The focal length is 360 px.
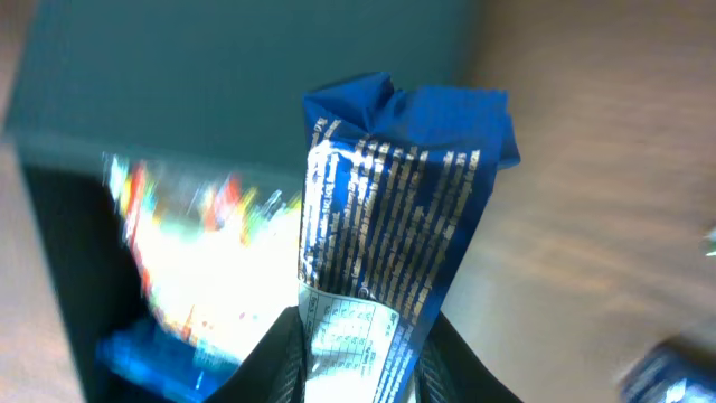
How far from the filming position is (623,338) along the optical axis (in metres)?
0.20

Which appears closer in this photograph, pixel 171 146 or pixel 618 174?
pixel 171 146

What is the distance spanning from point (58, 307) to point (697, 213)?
0.33 meters

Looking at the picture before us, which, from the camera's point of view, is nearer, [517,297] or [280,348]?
[280,348]

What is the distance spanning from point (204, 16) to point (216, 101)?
0.04 meters

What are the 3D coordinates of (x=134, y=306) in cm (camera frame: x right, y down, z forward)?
(-14.6, 7.1, 24.0)

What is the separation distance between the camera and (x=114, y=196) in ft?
0.64

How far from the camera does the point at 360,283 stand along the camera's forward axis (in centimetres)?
7.0

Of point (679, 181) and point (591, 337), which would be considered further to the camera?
point (591, 337)

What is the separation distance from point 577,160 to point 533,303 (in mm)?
87

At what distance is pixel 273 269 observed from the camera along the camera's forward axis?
0.17 meters

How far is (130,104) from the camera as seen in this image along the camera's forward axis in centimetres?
15.6

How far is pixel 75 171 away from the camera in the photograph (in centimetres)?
19.2

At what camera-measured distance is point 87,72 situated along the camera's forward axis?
163 mm

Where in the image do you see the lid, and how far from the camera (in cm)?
[224, 67], 14.7 cm

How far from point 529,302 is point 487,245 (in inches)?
1.72

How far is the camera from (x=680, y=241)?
179 mm

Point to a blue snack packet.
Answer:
(392, 213)

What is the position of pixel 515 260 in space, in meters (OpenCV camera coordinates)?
(0.091, 0.034, 0.206)
